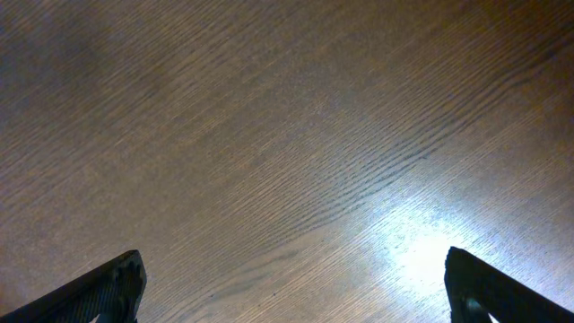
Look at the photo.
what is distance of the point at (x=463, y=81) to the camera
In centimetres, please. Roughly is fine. 26 cm.
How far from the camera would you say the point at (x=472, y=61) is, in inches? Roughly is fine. 10 in.
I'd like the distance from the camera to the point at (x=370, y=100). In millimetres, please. 253 mm.
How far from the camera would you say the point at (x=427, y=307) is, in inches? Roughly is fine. 11 in.
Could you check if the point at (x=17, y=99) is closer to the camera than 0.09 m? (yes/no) No.
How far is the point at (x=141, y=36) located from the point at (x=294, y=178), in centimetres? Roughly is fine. 17 cm.
